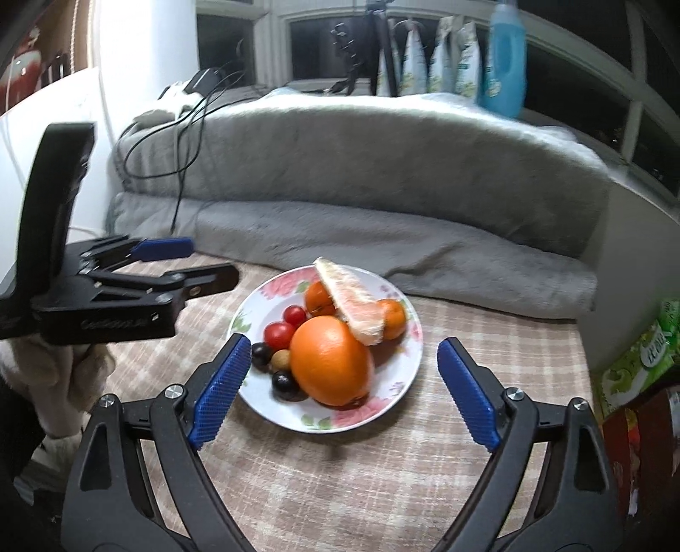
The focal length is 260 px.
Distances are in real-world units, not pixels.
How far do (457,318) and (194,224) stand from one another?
378 millimetres

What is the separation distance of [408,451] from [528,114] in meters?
1.071

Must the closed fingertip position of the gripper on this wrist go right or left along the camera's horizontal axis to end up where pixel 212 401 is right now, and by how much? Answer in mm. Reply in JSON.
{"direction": "left", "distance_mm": 45}

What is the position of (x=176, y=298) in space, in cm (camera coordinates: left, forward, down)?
(8.3, 11.3, 1.5)

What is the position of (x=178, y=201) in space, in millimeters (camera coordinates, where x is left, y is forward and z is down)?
(271, 365, -111)

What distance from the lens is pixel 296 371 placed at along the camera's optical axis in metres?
0.191

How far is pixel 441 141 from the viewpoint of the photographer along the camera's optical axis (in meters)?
0.232

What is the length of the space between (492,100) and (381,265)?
46.7 centimetres

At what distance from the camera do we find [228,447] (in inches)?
6.87

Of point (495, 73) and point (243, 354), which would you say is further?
point (495, 73)

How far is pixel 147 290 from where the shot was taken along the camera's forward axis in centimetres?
10.5

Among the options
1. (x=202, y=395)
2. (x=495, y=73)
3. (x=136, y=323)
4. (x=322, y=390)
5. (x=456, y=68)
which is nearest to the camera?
(x=202, y=395)

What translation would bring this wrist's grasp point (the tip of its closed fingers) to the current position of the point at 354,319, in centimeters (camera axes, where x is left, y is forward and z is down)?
(-0.8, 5.0, -0.2)

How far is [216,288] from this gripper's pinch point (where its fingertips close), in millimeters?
85

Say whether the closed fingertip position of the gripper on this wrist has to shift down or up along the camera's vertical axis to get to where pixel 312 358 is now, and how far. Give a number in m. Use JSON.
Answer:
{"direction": "down", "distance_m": 0.029}

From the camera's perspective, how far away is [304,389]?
0.624 feet

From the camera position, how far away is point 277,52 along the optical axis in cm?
76.6

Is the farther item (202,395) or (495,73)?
(495,73)

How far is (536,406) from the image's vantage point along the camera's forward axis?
6.0cm

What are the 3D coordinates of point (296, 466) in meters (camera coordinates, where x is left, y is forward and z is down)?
(0.037, 0.166, 0.161)

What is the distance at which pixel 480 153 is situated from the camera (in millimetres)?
225

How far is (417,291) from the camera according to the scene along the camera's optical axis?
0.297 meters

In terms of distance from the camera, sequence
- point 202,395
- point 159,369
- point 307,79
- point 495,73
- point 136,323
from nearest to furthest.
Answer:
point 202,395
point 136,323
point 159,369
point 495,73
point 307,79

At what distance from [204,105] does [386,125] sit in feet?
0.895

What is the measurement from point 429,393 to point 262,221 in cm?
27.3

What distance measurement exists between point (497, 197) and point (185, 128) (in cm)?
42.6

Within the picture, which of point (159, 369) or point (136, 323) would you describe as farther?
point (159, 369)
